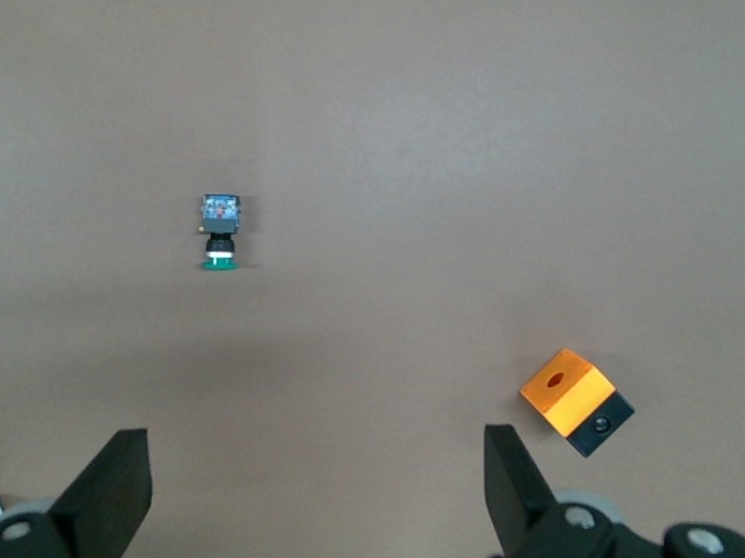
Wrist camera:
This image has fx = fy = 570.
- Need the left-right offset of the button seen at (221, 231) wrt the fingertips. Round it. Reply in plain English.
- It comes to 12 cm to the left.
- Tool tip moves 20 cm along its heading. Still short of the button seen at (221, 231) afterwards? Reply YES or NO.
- YES
